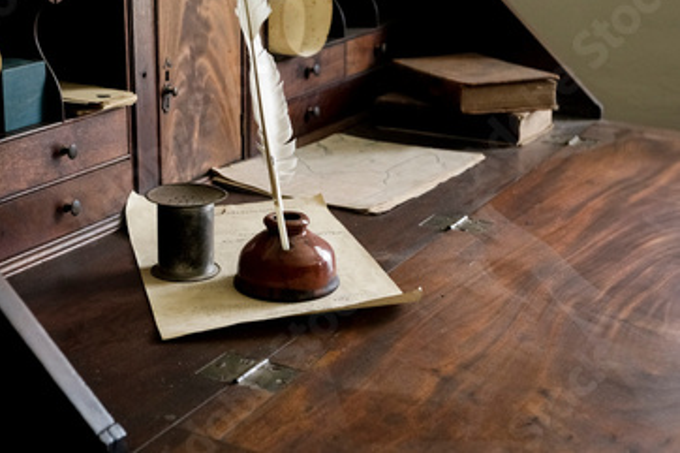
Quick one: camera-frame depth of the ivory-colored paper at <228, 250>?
1.45 meters.
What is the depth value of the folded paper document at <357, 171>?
1.70 meters.
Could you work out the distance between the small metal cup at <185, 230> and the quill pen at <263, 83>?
0.14 meters.
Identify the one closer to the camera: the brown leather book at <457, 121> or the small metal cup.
The small metal cup.
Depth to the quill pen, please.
1.39 meters.
